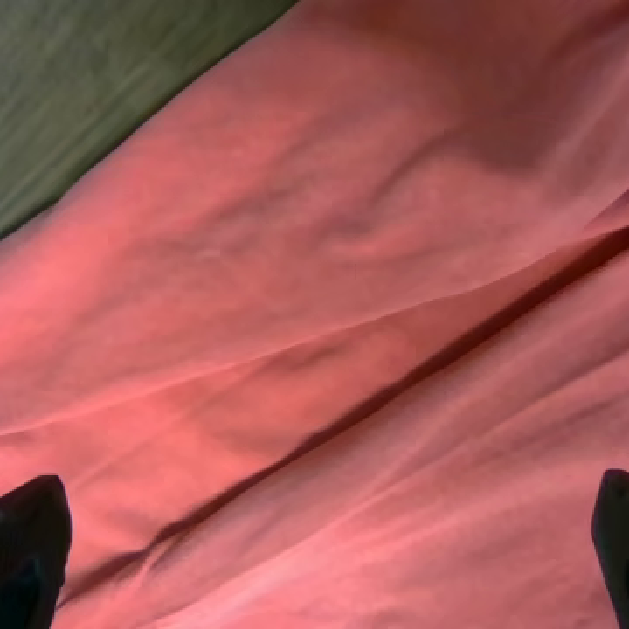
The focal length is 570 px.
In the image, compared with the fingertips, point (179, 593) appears lower.
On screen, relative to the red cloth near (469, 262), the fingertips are lower.
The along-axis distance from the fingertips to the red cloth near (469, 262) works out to 9.1 cm.
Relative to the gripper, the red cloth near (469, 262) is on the right.
